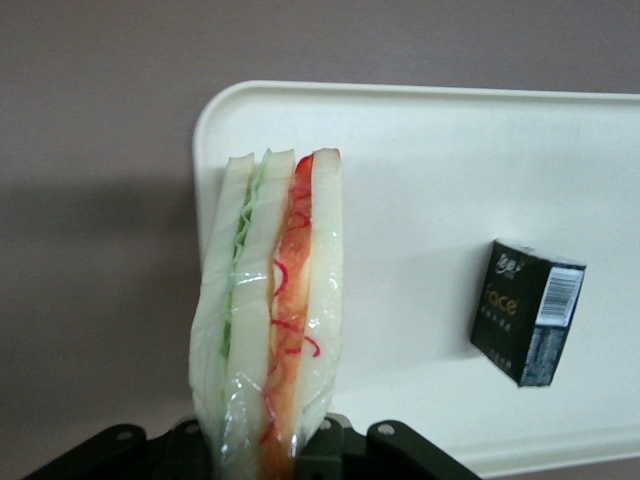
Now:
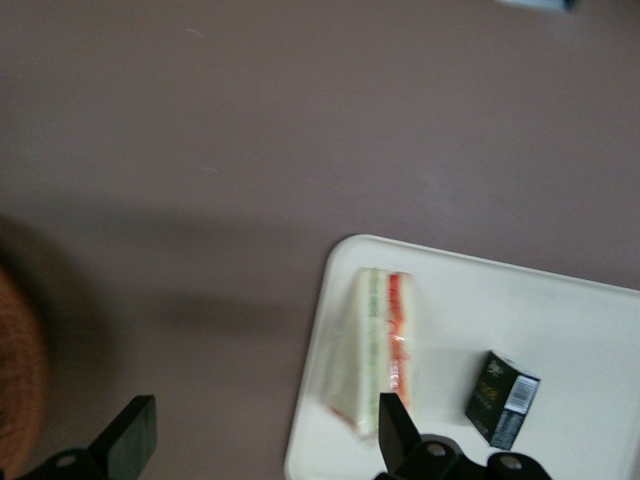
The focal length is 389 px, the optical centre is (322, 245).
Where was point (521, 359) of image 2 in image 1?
[546, 242]
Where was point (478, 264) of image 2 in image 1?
[454, 102]
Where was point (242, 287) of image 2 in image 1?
[58, 224]
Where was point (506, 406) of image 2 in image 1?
[538, 321]
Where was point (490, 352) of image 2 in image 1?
[495, 243]
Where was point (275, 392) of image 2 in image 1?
[171, 378]
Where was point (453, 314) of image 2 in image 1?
[428, 195]
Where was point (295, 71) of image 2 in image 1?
out of view
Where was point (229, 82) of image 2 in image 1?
out of view
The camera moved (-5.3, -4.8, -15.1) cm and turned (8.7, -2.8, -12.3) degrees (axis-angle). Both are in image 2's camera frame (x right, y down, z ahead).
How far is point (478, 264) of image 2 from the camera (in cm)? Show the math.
Match in image 1: (454, 102)
Lens distortion: small
Without the rotation = (454, 102) rotated by (-8.7, 2.8, 12.3) degrees = (491, 196)
Parallax in y = 196 - 264 = -68 px
Pixels from centre = 196 - 245 = -49 px
Depth = (focal length × move down - pixels from centre × move ahead) / parallax = (389 × (-4.8) - (-49) × (-15.1)) / (-68) = (-1867.2 - 739.9) / (-68) = -2607.1 / (-68) = 38.3 cm
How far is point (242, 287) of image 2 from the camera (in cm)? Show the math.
Match in image 1: (58, 224)
Lens distortion: small
Without the rotation = (58, 224) rotated by (-8.7, 2.8, 12.3) degrees = (90, 231)
Parallax in x = 90 - 242 = -152 px
Pixels from centre = 90 - 322 = -232 px
Depth = (focal length × move right - pixels from centre × move ahead) / parallax = (389 × (-5.3) - (-232) × (-15.1)) / (-152) = (-2061.7 - 3503.2) / (-152) = -5564.9 / (-152) = 36.6 cm
